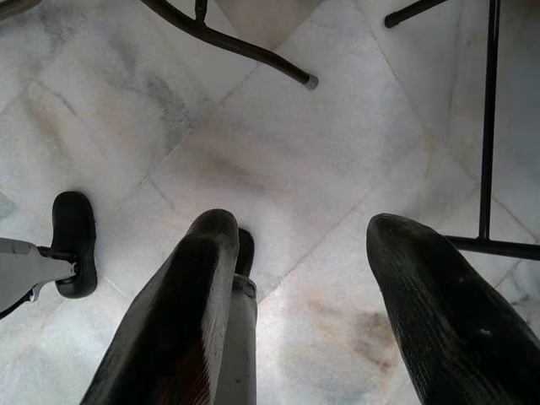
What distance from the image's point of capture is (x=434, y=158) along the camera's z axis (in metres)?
0.653

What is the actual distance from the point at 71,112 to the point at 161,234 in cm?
27.9

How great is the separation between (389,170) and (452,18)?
31.2cm

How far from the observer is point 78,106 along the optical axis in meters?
0.626

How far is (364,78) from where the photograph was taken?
642mm

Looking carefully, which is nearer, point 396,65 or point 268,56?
point 268,56

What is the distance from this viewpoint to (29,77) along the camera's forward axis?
0.621m

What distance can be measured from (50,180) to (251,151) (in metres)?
0.374

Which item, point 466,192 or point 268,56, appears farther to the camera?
point 466,192

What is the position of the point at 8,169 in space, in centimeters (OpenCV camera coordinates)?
(-48.1, -5.6, 62.0)

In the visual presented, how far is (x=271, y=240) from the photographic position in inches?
25.35

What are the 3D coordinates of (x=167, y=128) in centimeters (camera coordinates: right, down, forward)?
(-19.4, -13.2, 63.4)

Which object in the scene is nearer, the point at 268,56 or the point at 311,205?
the point at 268,56

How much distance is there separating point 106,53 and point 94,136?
0.154 metres

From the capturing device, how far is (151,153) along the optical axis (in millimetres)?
633

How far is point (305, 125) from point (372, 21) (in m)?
0.232

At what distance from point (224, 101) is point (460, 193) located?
0.482m

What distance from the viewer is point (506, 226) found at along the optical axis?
2.155 feet

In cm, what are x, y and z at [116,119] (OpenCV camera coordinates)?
(-28.8, -14.8, 62.9)

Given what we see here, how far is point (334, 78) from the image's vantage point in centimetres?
63.9

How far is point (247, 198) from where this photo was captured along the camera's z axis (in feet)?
2.108
